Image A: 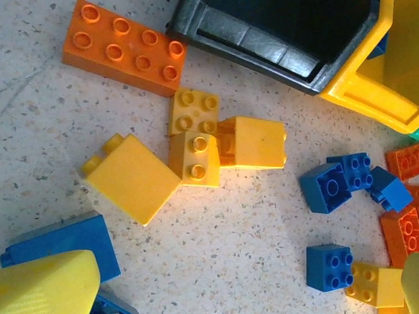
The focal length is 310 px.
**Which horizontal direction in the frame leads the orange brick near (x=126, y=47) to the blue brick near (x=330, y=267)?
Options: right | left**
right

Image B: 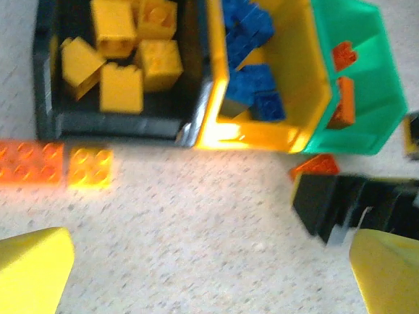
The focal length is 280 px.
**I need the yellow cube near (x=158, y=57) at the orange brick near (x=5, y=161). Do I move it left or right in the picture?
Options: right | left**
left

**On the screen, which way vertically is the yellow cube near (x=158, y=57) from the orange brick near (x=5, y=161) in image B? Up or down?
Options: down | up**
up

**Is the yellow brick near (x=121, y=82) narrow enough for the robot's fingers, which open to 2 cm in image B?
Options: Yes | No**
No

